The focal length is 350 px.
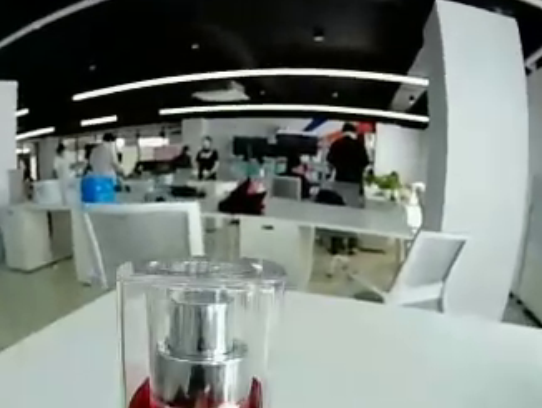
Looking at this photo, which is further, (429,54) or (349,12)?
(349,12)

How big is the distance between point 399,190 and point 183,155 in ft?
10.744

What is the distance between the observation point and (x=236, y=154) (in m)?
5.458

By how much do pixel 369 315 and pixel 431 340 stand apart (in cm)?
18.4

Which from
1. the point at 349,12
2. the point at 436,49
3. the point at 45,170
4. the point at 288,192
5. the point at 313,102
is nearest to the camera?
the point at 436,49

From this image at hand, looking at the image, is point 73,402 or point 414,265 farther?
point 414,265

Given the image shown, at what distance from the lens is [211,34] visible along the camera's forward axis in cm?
367.8

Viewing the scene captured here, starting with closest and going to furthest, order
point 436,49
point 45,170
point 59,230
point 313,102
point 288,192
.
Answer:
point 436,49, point 59,230, point 288,192, point 45,170, point 313,102

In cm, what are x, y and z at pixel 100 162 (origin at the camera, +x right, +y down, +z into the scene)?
(-218.4, -62.2, 423.9)

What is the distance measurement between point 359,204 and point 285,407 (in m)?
3.396

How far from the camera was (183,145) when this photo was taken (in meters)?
5.330

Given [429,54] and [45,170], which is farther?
[45,170]

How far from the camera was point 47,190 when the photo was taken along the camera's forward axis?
2.904 metres

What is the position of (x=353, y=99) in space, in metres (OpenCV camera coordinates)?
(1.400, -1.751, 5.569)

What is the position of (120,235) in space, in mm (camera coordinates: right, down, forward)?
(-515, 100, 1134)

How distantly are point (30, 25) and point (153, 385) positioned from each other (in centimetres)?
388.0

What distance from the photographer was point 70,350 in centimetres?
56.8

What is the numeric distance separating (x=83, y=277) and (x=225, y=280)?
3186 mm

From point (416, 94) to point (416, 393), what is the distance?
5525 mm

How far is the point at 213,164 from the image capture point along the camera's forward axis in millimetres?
5363

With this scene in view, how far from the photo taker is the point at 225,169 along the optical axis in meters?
5.524

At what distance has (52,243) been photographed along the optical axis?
10.803 ft

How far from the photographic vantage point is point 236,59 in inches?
175.16
